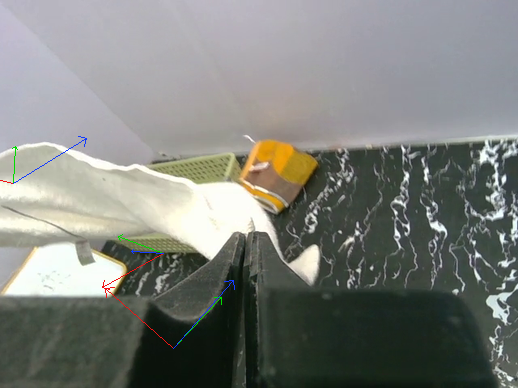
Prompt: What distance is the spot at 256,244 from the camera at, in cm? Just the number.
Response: 12

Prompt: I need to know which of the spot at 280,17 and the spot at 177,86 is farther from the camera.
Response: spot at 177,86

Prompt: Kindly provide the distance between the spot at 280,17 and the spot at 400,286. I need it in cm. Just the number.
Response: 46

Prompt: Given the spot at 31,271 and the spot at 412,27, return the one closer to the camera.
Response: spot at 412,27

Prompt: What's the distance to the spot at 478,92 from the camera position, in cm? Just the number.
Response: 55

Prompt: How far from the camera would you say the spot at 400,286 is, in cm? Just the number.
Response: 52

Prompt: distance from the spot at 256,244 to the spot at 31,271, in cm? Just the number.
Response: 82

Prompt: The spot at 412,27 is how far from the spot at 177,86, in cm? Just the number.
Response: 50

